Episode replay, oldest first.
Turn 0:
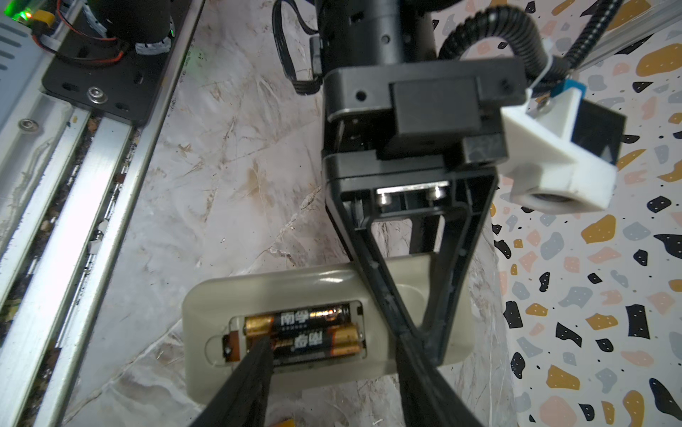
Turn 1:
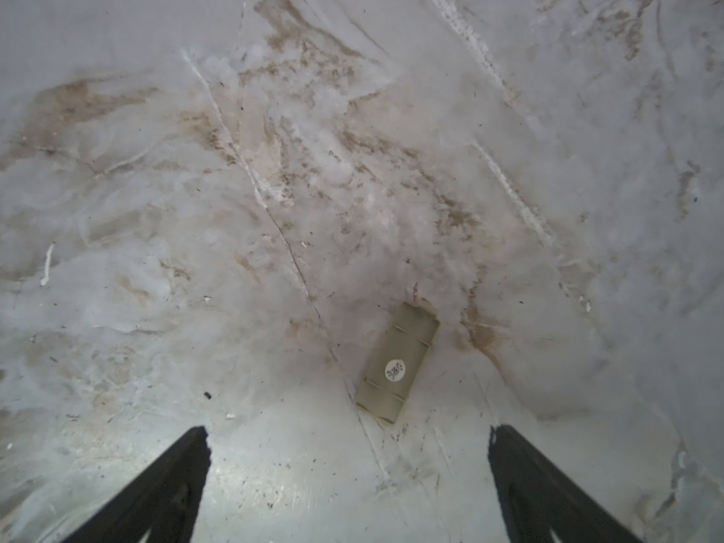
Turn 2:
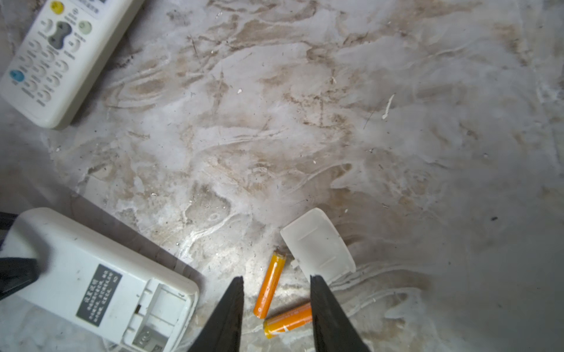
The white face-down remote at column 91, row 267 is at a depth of 5.4 inches.
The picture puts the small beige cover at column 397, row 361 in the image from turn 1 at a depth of 6.2 inches.
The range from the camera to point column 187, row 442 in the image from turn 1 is 3.3 inches.
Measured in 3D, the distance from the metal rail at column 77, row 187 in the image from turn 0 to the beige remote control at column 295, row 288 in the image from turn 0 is 9.0 inches.
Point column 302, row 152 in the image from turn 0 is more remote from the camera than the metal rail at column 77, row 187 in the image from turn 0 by 5.3 inches.
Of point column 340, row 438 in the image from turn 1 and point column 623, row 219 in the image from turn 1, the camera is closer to point column 340, row 438 in the image from turn 1.
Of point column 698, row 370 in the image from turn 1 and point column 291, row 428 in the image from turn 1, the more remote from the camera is point column 698, row 370 in the image from turn 1.
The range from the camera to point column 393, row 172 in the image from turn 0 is 3.5 inches.
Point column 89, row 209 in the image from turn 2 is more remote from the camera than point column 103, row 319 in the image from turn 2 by 0.9 inches.
